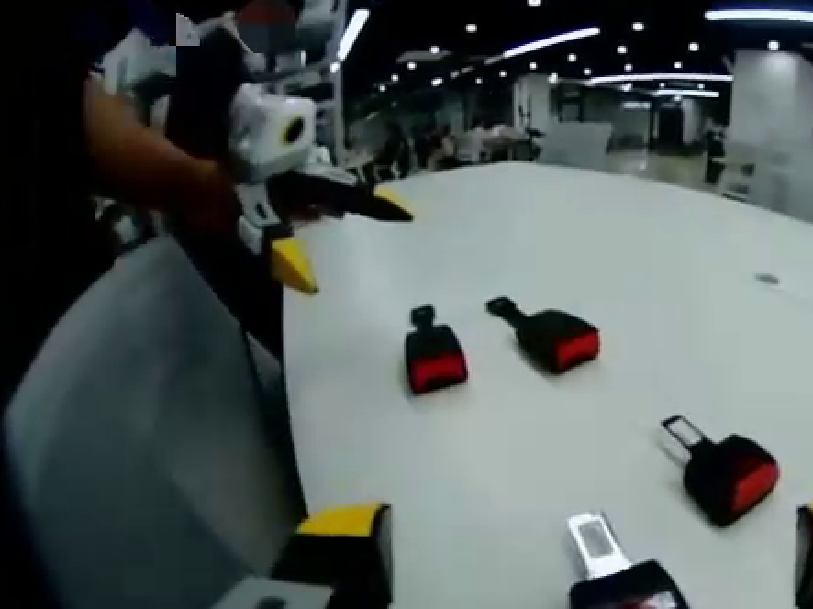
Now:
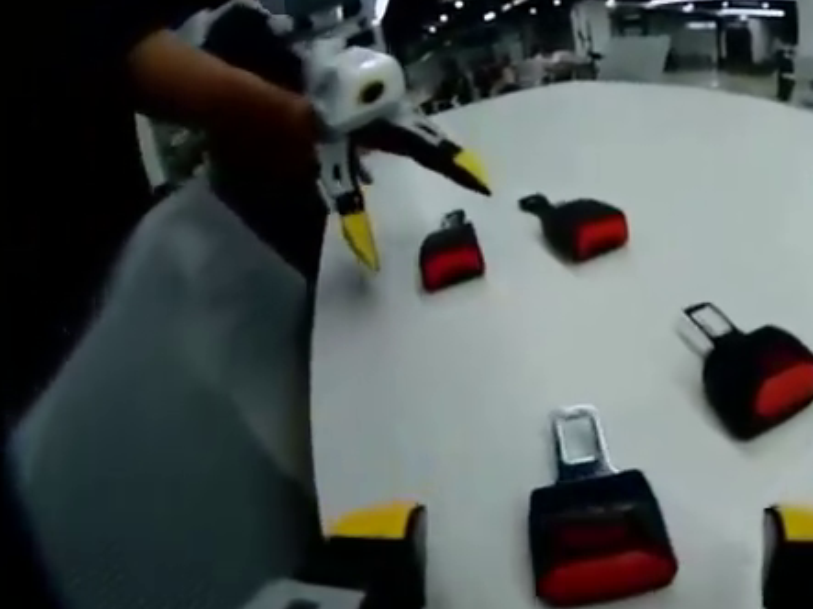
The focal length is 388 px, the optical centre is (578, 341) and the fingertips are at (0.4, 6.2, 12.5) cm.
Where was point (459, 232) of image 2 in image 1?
[437, 334]
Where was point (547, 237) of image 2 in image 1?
[522, 345]
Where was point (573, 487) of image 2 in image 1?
[604, 578]
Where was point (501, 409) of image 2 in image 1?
[515, 517]
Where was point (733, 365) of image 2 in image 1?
[712, 472]
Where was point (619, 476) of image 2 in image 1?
[639, 565]
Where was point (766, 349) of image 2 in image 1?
[735, 455]
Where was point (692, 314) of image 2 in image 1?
[669, 426]
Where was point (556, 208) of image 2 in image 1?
[528, 316]
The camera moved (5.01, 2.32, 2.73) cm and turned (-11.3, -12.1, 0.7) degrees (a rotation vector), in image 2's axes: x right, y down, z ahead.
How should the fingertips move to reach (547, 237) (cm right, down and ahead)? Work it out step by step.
In image 1: (522, 345)
Lens distortion: small
Corrected for the turn = (522, 345) rotated by (11.3, 12.1, -0.7) degrees = (604, 268)
Parallax in x = 604 - 547 = 57 px
Pixels from centre = 604 - 578 = 26 px
Depth = (focal length × move right - pixels from centre × move ahead) / parallax = (388 × 5.01 - 26 × 2.73) / 57 = (1943.88 - 70.98) / 57 = 1872.9 / 57 = 32.9 cm
Right of the camera ≈ -2.6 cm
Down from the camera ≈ -9.1 cm
Offset = (right, down, depth) - fingertips = (-2.6, -9.1, 32.9) - (0.4, 6.2, 12.5) = (-3.0, -15.3, 20.4) cm
Between the fingers? no
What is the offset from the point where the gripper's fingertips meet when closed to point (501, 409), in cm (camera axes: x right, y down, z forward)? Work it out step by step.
In image 1: (515, 517)
Lens distortion: small
Corrected for the turn = (515, 517) rotated by (11.3, 12.1, -0.7) degrees = (601, 430)
Parallax in x = 601 - 501 = 100 px
Pixels from centre = 601 - 578 = 23 px
Depth = (focal length × move right - pixels from centre × move ahead) / parallax = (388 × 5.01 - 23 × 2.73) / 100 = (1943.88 - 62.79) / 100 = 1881.09 / 100 = 18.8 cm
Right of the camera = (x - centre x) × depth / focal length = (501 - 578) × 18.8 / 388 = -3.7 cm
Down from the camera = (y - centre y) × depth / focal length = (409 - 341) × 18.8 / 388 = 3.3 cm
Offset = (right, down, depth) - fingertips = (-3.7, 3.3, 18.8) - (0.4, 6.2, 12.5) = (-4.1, -2.9, 6.3) cm
Between the fingers? no
